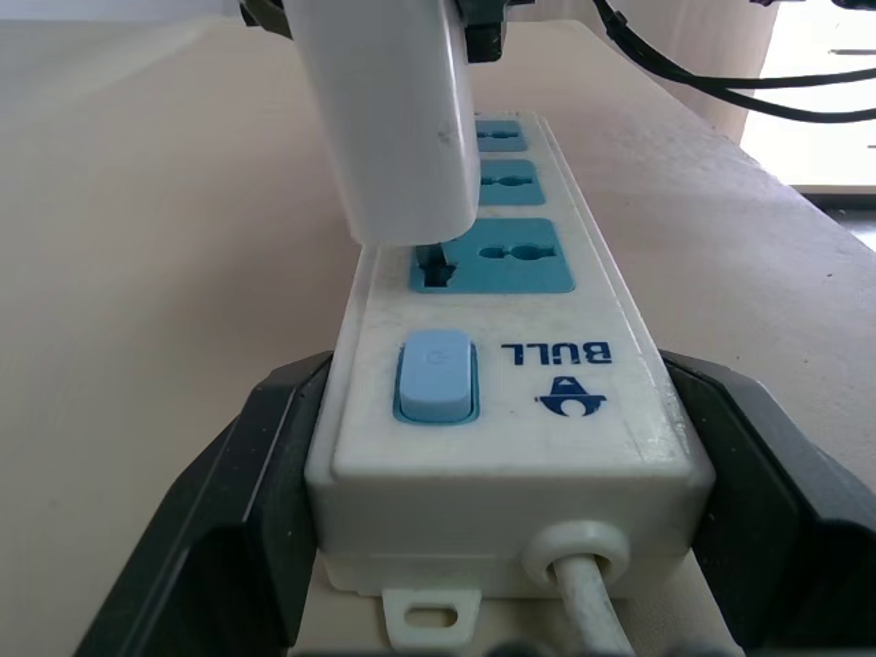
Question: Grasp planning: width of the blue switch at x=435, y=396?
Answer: 0.4 inches

